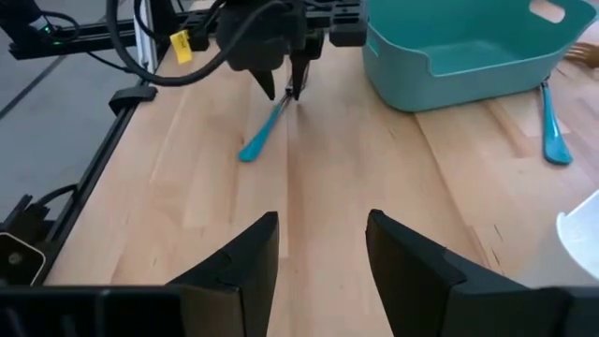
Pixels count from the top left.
What is the distance between the camera and the blue handle located at (261, 138)? I need it in inches.
12.6 inches
how far left or right do the fingers have to go to be in line with the blue handle located at (261, 138)
I need it in inches.
left: 2.0 inches
